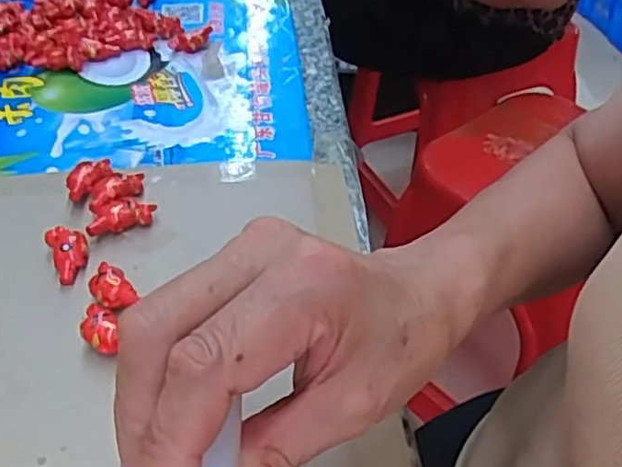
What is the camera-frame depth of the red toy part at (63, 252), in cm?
35.6
